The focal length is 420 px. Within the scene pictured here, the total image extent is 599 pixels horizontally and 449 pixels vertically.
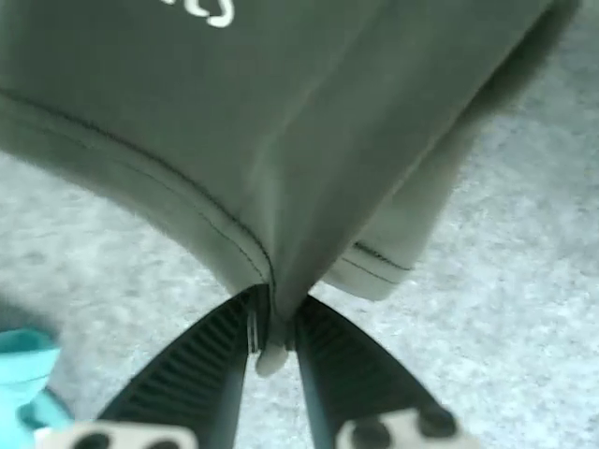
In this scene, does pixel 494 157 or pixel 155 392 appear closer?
pixel 155 392

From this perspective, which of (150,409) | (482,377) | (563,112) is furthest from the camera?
(482,377)

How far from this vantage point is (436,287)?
18.8 cm

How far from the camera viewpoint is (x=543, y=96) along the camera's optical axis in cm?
15.4

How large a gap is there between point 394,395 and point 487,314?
0.135 meters

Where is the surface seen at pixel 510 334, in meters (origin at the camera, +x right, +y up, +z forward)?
(0.107, -0.055, 0.210)

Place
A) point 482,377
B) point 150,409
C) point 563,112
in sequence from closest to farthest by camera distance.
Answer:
point 150,409 < point 563,112 < point 482,377

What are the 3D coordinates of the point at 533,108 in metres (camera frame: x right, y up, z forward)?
(0.088, 0.041, 0.155)

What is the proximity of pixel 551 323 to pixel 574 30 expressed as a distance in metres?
0.138

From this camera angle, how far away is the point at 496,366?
8.66 inches

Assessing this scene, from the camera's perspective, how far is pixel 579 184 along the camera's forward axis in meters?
0.175

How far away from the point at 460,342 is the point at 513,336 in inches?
1.13

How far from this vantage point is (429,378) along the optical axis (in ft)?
0.703

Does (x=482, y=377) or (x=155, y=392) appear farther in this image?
(x=482, y=377)

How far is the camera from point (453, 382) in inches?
8.63

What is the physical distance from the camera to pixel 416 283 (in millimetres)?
185

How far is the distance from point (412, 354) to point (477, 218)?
2.90 inches

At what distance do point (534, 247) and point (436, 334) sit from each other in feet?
0.191

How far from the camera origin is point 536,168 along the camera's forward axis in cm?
16.8

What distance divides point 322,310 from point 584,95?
0.127m

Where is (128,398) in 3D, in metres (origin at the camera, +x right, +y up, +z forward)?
(-0.033, -0.035, 0.086)

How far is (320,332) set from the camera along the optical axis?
0.110 meters
